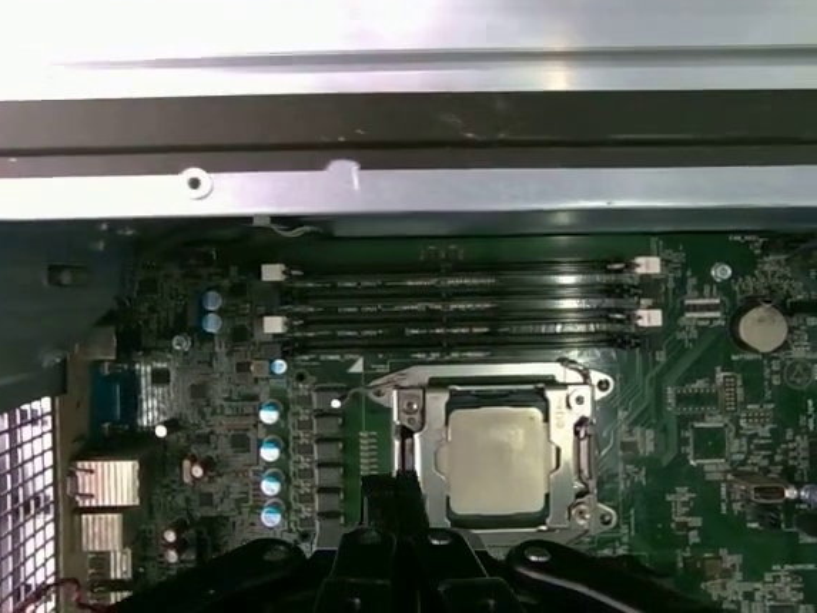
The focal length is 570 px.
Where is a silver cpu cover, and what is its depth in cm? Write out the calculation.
Position in the image: (495, 435)
Endpoints: (393, 458), (594, 452)
Size in pixels = √((594 - 393)² + (458 - 452)²) = 201 px
True size ≈ 8.2 cm
Depth = focal length × true size / size in pixels = 570 × 8.2 / 201 = 23.3 cm
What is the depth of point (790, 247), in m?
0.238
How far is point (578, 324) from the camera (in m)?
0.234
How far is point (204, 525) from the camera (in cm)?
23.3
